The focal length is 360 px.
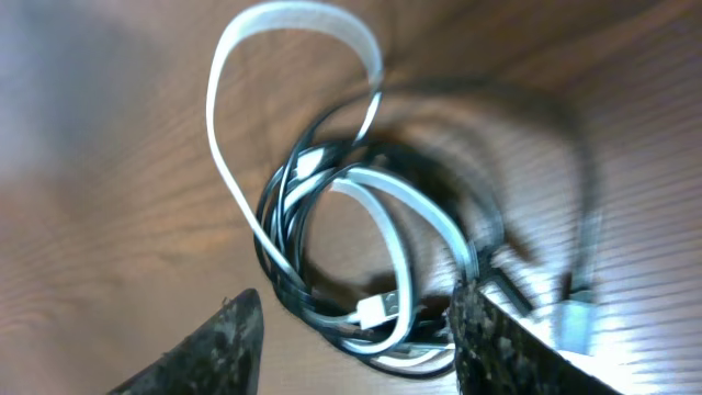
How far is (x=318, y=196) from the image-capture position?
205 millimetres

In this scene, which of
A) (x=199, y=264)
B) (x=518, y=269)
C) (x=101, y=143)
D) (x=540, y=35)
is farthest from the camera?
(x=101, y=143)

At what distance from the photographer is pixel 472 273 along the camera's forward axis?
17.2 centimetres

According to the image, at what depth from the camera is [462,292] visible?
0.175 m

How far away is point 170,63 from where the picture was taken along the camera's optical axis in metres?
0.241

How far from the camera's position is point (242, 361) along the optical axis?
79 millimetres

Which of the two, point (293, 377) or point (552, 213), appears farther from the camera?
point (293, 377)

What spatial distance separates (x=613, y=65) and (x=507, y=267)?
0.093 m

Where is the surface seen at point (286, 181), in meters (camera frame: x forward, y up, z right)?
(0.204, 0.008, -0.035)

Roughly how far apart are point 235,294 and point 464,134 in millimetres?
190

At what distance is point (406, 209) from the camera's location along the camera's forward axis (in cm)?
18.4

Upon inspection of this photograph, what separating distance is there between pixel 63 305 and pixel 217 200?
283mm

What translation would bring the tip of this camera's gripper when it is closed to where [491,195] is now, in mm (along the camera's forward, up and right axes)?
(69, 35, 67)

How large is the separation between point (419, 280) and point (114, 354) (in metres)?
0.335

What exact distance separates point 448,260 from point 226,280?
0.525ft

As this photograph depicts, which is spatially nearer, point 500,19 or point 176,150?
point 500,19

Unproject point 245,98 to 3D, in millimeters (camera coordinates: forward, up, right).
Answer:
(218, 60, -63)

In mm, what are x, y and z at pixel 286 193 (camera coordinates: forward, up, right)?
(205, 1, -35)

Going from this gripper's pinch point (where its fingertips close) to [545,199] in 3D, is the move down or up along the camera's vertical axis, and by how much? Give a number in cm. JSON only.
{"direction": "up", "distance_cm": 3.3}

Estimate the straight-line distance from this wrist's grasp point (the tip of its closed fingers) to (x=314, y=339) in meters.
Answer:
0.148

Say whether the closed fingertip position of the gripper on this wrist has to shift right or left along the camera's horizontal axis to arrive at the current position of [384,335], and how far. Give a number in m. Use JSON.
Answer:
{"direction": "right", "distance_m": 0.019}

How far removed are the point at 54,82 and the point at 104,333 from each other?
0.788 ft

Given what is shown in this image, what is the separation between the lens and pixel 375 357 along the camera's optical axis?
7.92 inches

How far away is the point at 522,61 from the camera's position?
148 mm

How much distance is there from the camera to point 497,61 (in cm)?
15.2

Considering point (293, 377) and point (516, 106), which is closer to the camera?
point (516, 106)

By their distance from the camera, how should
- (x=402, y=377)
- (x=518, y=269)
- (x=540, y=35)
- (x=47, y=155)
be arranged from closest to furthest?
(x=540, y=35) → (x=518, y=269) → (x=402, y=377) → (x=47, y=155)
